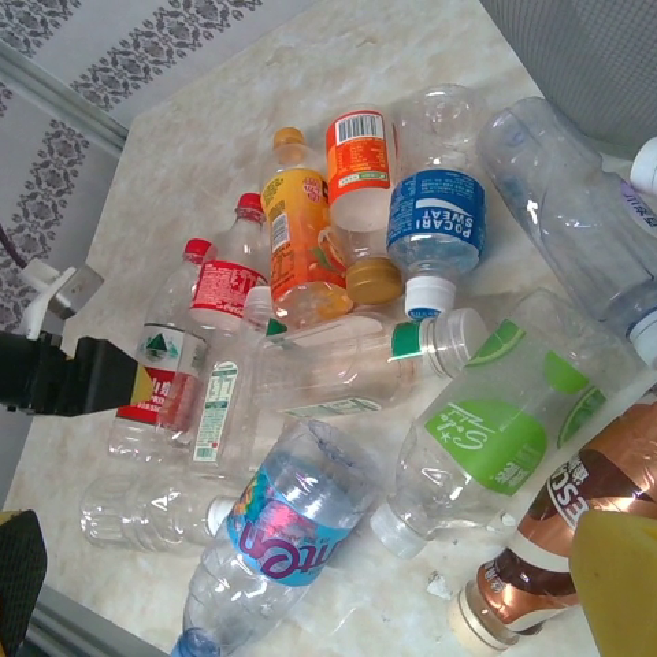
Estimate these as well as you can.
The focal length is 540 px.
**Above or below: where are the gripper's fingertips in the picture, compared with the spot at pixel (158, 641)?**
The gripper's fingertips appear above the spot at pixel (158, 641) in the picture.

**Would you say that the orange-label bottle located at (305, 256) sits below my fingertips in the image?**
No.

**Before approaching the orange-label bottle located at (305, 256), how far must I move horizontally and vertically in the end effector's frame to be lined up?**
It's 0.1 inches to the right and 1.9 inches down in the gripper's frame.

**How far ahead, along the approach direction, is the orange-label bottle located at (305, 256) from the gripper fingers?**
About 12.4 inches along the axis.

